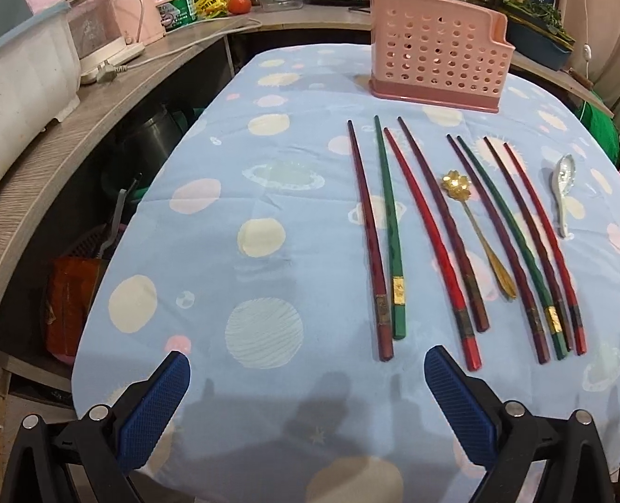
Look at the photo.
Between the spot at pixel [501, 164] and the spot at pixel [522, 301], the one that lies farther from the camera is the spot at pixel [501, 164].
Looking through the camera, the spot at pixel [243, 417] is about 13.8 cm away.
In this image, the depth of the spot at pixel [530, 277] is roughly 17.3 cm.
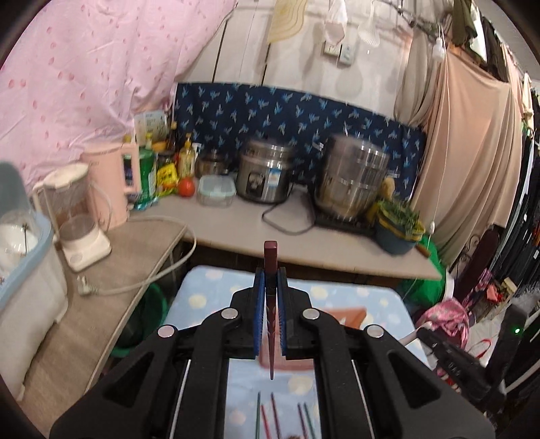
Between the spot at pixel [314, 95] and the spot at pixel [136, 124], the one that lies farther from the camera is the spot at pixel [314, 95].
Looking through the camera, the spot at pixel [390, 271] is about 65.4 cm away.
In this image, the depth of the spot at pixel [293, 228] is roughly 78.2 cm.
